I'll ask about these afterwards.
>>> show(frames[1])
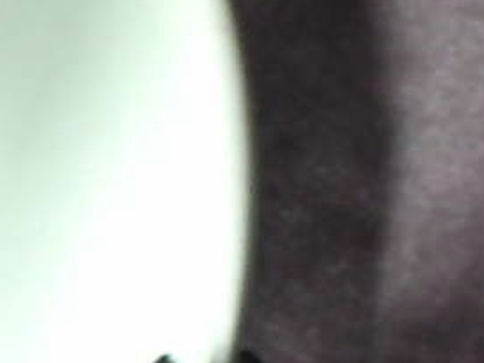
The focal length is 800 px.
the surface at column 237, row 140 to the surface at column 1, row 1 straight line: 6.6cm
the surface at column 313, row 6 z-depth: 14.4cm
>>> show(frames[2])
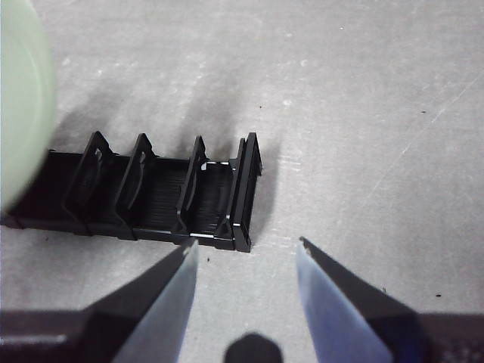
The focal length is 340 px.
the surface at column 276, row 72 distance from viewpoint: 54.2cm
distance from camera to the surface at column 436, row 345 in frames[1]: 12.8cm
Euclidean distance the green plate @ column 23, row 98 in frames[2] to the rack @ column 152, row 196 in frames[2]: 20.6cm
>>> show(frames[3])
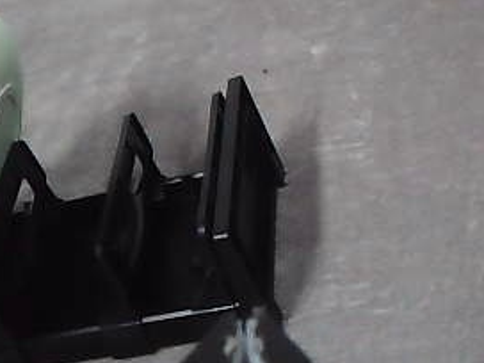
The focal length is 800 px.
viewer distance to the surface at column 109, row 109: 60.0cm
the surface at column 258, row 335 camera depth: 11.8cm
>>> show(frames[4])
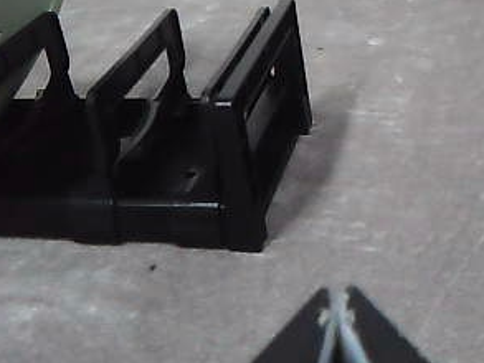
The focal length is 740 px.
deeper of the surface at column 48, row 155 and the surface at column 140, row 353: the surface at column 48, row 155
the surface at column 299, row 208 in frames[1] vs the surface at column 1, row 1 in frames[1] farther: the surface at column 1, row 1 in frames[1]
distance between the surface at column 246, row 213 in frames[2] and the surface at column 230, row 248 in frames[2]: 5.0cm
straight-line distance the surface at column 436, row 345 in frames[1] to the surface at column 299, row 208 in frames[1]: 3.3cm
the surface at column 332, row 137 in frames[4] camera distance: 41.9cm
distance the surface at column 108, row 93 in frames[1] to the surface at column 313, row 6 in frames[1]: 4.1cm
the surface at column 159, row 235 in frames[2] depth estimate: 41.0cm
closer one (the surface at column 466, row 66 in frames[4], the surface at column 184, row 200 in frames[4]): the surface at column 184, row 200 in frames[4]
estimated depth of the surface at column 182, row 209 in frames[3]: 48.2cm
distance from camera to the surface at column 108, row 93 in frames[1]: 15.1cm
